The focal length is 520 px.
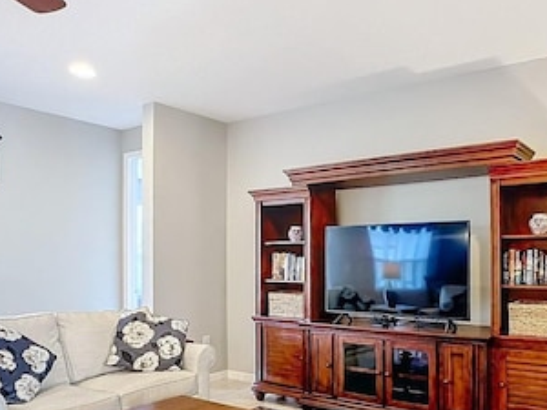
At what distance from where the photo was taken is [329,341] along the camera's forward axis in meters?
3.95

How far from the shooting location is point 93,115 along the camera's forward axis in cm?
556

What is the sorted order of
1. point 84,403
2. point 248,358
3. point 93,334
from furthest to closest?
point 248,358
point 93,334
point 84,403

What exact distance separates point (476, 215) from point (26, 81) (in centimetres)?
365

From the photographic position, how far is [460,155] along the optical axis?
11.1 ft

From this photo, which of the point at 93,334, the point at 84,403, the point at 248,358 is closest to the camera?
the point at 84,403

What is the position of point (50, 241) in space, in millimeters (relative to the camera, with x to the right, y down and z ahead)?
(-2033, 377, 5376)

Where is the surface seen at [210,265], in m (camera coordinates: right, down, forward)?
(-0.58, 0.61, 5.31)

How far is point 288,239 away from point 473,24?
238cm

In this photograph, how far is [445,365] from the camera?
3.27 m

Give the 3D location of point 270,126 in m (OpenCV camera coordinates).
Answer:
(0.02, -0.74, 5.24)

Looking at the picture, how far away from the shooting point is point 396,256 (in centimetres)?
375

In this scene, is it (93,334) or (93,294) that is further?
(93,294)

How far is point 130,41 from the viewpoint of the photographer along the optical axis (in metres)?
3.68

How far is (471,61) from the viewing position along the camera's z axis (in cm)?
362

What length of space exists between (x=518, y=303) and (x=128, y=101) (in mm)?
3713

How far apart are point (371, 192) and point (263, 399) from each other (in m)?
2.03

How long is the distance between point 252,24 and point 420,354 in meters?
2.40

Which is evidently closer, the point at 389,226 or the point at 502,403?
the point at 502,403

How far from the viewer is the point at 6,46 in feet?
12.9

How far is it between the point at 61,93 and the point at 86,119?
0.80m

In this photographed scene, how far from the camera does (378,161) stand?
149 inches

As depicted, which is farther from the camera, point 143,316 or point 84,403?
point 143,316
